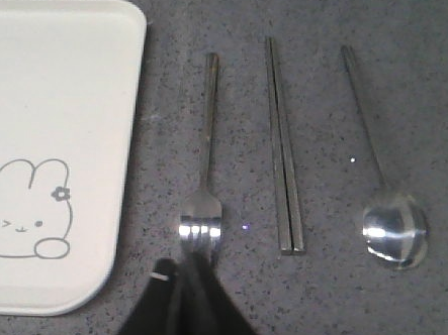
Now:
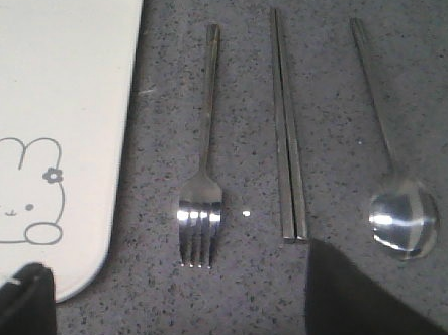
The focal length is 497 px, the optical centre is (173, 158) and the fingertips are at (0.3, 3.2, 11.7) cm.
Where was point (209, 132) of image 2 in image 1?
[209, 153]
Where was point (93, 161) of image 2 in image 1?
[99, 180]
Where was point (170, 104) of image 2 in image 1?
[172, 126]
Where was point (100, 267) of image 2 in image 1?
[106, 280]
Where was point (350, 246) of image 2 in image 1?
[345, 257]
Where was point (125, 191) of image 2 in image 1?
[130, 207]
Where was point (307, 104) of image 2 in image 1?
[302, 125]
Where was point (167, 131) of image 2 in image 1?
[169, 151]
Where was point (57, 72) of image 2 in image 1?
[64, 98]
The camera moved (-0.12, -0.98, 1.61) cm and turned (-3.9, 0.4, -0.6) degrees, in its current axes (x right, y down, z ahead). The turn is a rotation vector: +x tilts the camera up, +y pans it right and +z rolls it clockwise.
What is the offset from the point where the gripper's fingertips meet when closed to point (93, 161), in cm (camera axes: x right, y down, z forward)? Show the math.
Match in image 1: (99, 180)
Lens distortion: small
Without the rotation = (99, 180) rotated by (3.9, -0.4, 0.6) degrees = (95, 145)
Parallax in y = 145 - 161 = -16 px
Pixels from centre = 145 - 158 = -13 px
Depth = (focal length · move down - pixels from centre · move ahead) / parallax = (497 · (-0.98) - (-13) · 1.61) / (-16) = (-487.06 - (-20.93)) / (-16) = -466.13 / (-16) = 29.1 cm
Right of the camera = (x - centre x) · depth / focal length = (93 - 173) · 29.1 / 497 = -4.7 cm
Down from the camera = (y - centre y) · depth / focal length = (161 - 158) · 29.1 / 497 = 0.2 cm
From the fingertips = (right, down, depth) - fingertips = (-4.7, 0.2, 29.1) - (0.3, 3.2, 11.7) = (-5.0, -3.0, 17.4) cm
Between the fingers? no
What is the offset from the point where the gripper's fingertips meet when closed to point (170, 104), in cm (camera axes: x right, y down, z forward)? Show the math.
Match in image 1: (172, 126)
Lens distortion: small
Without the rotation = (172, 126) rotated by (3.9, -0.4, 0.6) degrees = (169, 92)
Parallax in y = 92 - 104 = -12 px
Pixels from centre = 92 - 158 = -66 px
Depth = (focal length · move down - pixels from centre · move ahead) / parallax = (497 · (-0.98) - (-66) · 1.61) / (-12) = (-487.06 - (-106.26)) / (-12) = -380.8 / (-12) = 31.7 cm
Right of the camera = (x - centre x) · depth / focal length = (170 - 173) · 31.7 / 497 = -0.2 cm
Down from the camera = (y - centre y) · depth / focal length = (104 - 158) · 31.7 / 497 = -3.4 cm
From the fingertips = (right, down, depth) - fingertips = (-0.2, -3.4, 31.7) - (0.3, 3.2, 11.7) = (-0.5, -6.6, 20.0) cm
Between the fingers? no
